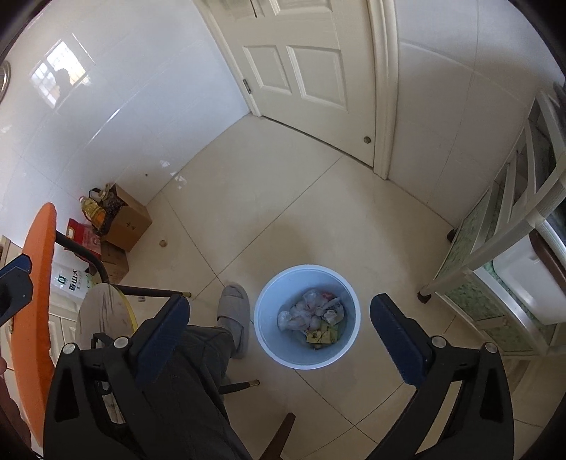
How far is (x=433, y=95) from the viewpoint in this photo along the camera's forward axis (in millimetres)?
395

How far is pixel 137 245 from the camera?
45.68 inches

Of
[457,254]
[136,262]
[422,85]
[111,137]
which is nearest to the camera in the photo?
[422,85]

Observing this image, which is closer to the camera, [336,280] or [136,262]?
[336,280]

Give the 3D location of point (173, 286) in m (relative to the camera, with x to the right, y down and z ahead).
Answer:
(-0.500, 0.258, 0.953)

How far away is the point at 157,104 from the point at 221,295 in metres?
1.075

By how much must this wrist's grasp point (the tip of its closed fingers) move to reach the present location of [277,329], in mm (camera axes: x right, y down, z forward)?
(-1, 251, 483)

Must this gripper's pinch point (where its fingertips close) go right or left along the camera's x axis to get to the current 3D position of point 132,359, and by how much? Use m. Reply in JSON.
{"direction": "left", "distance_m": 0.055}

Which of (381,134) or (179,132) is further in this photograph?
(179,132)

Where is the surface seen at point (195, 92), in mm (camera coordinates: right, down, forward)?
(-489, -839, 1036)

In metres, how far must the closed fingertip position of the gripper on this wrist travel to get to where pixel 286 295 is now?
0.524

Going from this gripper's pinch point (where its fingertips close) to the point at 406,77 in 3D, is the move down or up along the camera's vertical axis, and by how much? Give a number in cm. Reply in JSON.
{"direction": "up", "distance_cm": 47.9}

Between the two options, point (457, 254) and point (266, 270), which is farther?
point (266, 270)

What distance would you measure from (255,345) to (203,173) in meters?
0.984

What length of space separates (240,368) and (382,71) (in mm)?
1131

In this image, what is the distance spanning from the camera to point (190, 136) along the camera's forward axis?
121.5 cm

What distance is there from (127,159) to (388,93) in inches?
52.02

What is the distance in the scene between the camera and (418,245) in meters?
0.735

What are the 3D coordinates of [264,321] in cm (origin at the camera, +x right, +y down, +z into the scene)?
(-3.4, 23.4, 54.9)

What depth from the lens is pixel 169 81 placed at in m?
0.888

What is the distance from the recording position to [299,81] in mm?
797

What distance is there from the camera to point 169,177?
4.246 ft

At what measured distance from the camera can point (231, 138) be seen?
130.4 centimetres

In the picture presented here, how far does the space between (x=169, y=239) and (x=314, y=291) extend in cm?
82.9

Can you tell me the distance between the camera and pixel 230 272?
903 mm

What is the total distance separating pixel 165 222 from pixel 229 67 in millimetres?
1028

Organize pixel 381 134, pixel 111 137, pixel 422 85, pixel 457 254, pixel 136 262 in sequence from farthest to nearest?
1. pixel 136 262
2. pixel 111 137
3. pixel 381 134
4. pixel 457 254
5. pixel 422 85
